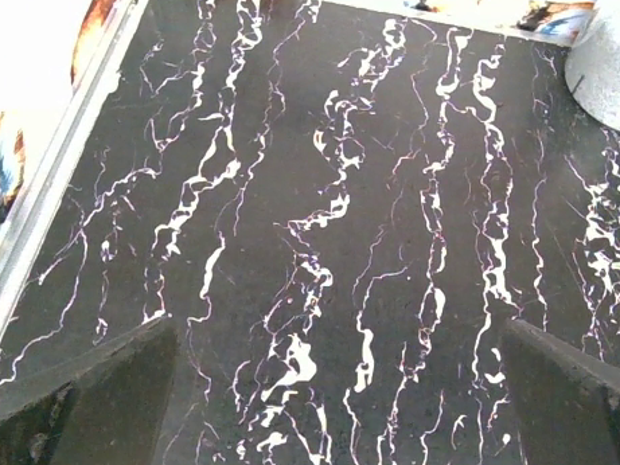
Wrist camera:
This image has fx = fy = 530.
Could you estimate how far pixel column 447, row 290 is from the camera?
Somewhere near 454 mm.

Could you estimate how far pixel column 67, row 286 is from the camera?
Somewhere near 447 mm.

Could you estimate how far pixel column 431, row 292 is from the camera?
Somewhere near 453 mm.

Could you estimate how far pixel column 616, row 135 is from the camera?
Somewhere near 540 mm.

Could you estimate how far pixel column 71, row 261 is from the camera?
Somewhere near 458 mm.

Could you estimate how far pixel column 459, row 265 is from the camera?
Somewhere near 466 mm.

